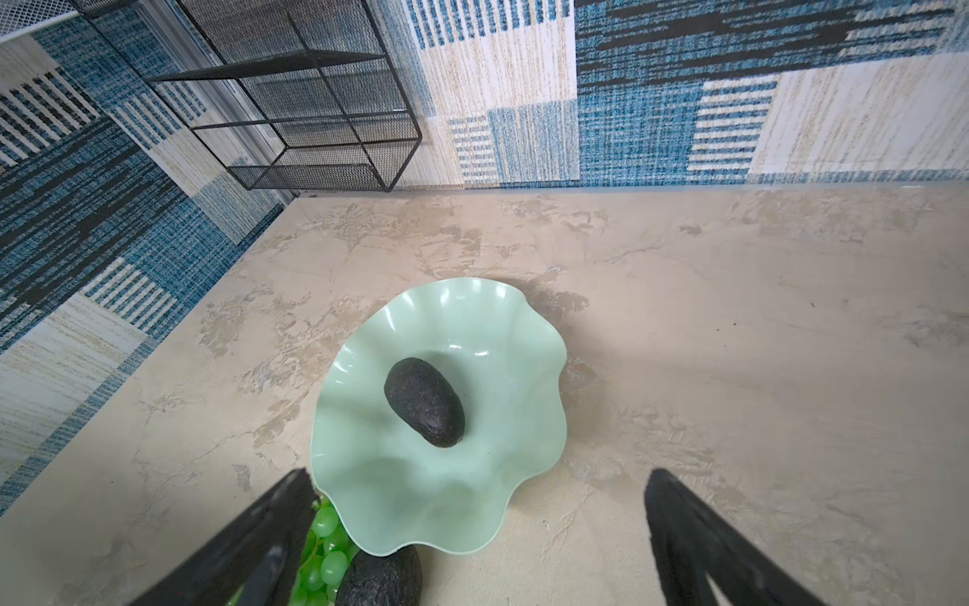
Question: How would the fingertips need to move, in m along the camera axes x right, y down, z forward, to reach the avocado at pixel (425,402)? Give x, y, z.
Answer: (-0.045, 0.033, 0.200)

